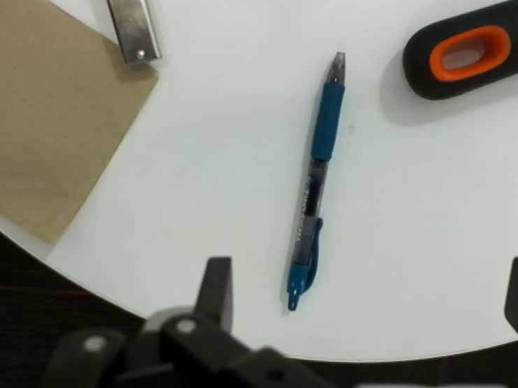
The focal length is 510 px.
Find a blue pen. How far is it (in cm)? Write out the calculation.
Pixel: (304, 262)
Edge pixels: (296, 309), (341, 52)
Size in the image = √((341 - 296)² + (309 - 52)²) = 261 px
Real size ≈ 14.2 cm
Depth = focal length × real size / size in the image = 510 × 14.2 / 261 = 27.7 cm
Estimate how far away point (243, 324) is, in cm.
29.7
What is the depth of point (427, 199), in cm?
28.7
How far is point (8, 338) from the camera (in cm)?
106.3
